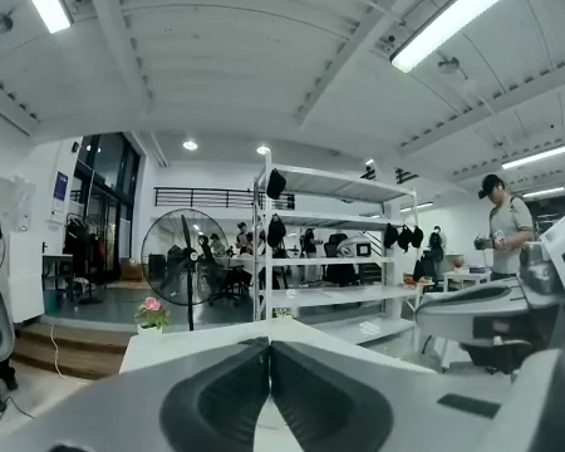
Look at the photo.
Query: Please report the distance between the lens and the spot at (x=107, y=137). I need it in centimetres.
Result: around 365 cm
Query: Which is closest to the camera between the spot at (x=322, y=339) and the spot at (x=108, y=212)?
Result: the spot at (x=322, y=339)
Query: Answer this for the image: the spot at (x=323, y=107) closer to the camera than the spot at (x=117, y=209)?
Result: yes
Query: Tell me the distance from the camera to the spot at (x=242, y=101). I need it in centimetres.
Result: around 208 cm
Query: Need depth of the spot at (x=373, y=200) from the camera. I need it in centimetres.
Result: around 269 cm
